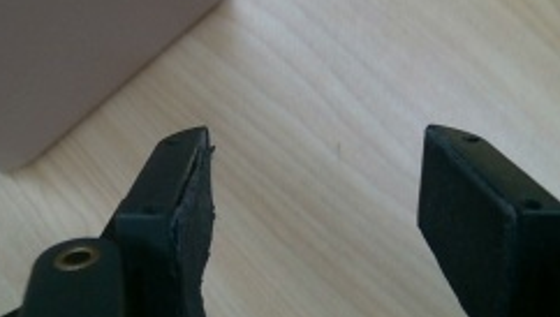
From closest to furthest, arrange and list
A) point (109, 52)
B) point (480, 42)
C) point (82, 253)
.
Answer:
point (82, 253) → point (109, 52) → point (480, 42)

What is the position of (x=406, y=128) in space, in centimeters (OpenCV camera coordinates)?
(5.8, -1.4, 23.1)

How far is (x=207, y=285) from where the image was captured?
21.3 cm

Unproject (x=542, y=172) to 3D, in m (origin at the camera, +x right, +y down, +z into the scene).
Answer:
(0.119, 0.006, 0.229)

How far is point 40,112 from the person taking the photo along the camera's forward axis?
19.0 centimetres

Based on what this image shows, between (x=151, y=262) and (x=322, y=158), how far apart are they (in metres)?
0.16

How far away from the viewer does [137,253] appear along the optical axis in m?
0.07

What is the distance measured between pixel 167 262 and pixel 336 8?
0.646ft

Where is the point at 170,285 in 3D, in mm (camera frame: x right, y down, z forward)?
(-16, 18, 73)

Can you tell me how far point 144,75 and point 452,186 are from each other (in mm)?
175

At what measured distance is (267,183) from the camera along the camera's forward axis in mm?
223

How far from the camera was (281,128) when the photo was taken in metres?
0.23

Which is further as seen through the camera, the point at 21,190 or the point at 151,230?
the point at 21,190

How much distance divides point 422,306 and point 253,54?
134mm

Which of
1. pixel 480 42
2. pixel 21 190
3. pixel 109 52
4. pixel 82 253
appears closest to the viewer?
pixel 82 253

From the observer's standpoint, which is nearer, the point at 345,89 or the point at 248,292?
the point at 248,292

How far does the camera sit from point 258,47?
0.24 meters

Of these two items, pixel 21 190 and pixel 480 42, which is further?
pixel 480 42

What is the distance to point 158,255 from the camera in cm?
7.2

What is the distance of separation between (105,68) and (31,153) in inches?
1.96

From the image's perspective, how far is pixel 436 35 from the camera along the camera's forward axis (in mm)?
242

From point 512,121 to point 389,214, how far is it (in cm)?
7.4

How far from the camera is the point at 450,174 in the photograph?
9.0 centimetres
